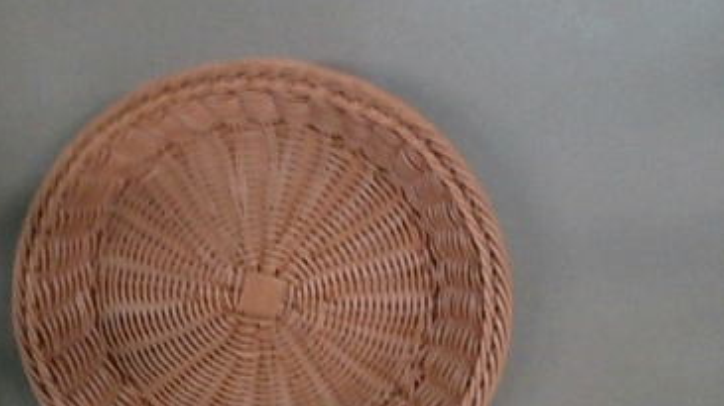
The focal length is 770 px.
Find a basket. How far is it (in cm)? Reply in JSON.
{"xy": [264, 270], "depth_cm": 49.0}
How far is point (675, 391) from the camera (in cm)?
51.3
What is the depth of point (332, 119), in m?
0.447
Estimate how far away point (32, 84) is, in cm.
48.2
